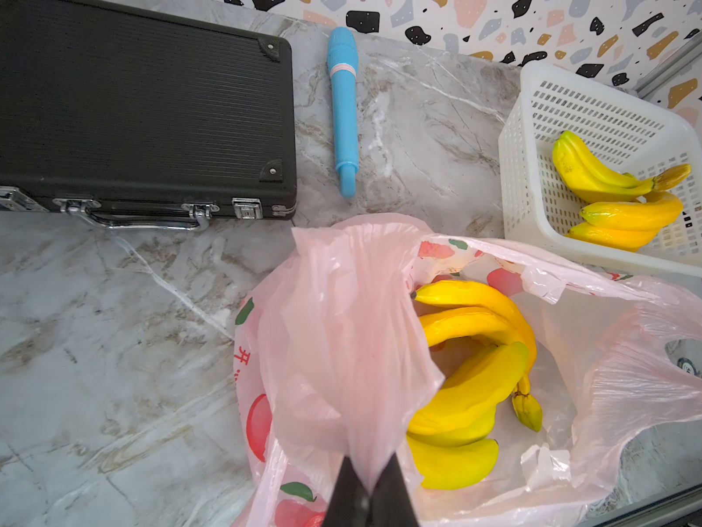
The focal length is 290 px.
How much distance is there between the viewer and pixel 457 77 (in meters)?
0.511

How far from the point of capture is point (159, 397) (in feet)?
0.984

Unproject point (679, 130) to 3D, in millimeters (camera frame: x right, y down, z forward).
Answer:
(540, -206, 452)

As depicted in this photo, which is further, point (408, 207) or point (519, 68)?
point (519, 68)

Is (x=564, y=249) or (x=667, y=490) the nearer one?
(x=564, y=249)

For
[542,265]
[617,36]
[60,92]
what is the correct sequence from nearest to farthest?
1. [542,265]
2. [60,92]
3. [617,36]

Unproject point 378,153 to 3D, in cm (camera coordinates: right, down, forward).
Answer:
(4.1, -14.9, 43.1)

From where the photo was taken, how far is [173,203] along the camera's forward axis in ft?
0.991

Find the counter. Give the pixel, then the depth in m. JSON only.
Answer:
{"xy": [93, 319], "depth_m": 0.307}

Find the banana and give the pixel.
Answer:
[472, 359]

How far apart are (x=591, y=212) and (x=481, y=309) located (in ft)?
0.856

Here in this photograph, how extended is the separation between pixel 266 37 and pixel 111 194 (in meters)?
0.237

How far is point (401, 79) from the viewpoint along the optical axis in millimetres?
479

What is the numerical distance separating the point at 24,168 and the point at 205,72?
178 mm

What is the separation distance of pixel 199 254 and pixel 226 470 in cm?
20.9

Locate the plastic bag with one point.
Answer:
[344,328]

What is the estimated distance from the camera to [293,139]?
1.105 ft

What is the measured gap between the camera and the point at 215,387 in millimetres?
311

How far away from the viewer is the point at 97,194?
285 millimetres

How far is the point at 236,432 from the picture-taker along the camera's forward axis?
0.304 m
